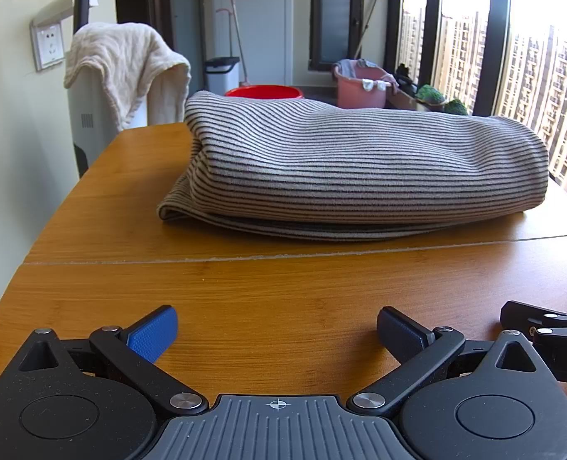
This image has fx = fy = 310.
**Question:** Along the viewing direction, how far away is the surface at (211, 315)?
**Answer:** ~15.7 centimeters.

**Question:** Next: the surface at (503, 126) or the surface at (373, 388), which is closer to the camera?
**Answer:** The surface at (373, 388).

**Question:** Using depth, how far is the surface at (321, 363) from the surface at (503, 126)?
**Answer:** ~25.0 centimeters.

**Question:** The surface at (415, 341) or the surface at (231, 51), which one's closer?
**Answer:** The surface at (415, 341).

